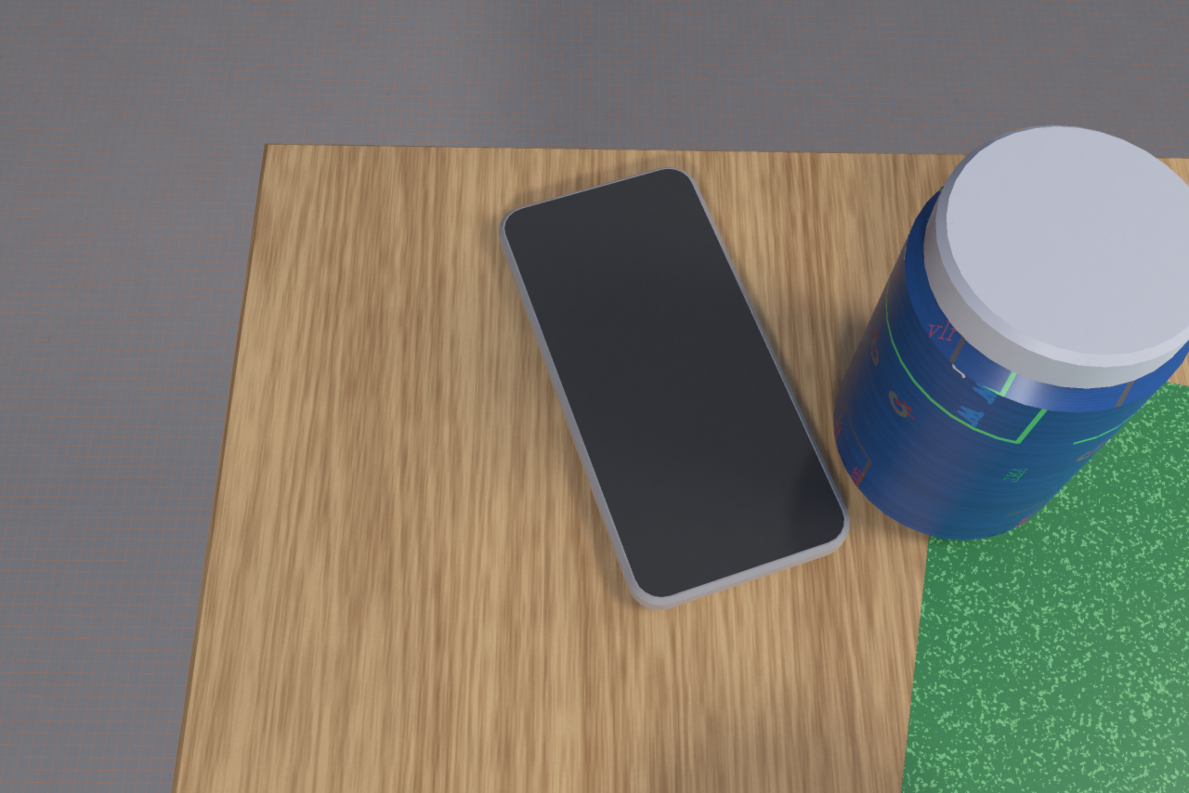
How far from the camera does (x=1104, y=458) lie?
396 millimetres

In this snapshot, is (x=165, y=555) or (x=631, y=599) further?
(x=165, y=555)

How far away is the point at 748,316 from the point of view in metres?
0.407

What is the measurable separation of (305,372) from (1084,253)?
0.780 feet

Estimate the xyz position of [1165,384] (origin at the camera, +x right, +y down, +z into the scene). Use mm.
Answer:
(186, -4, 408)

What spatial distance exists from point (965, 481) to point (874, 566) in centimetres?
5.2

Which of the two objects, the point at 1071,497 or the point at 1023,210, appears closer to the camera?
the point at 1023,210

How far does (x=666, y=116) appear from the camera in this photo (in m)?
1.277

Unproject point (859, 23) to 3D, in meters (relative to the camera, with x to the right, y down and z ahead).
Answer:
(0.283, -0.399, 1.336)

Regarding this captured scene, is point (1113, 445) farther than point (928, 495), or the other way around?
point (1113, 445)

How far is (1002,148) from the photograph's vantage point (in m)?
0.302

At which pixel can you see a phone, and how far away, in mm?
(670, 389), 395 mm

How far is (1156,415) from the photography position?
0.403 metres

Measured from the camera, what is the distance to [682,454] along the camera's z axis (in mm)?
385

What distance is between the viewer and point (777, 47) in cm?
131.9

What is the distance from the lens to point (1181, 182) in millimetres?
299

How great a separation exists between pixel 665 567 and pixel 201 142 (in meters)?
1.022
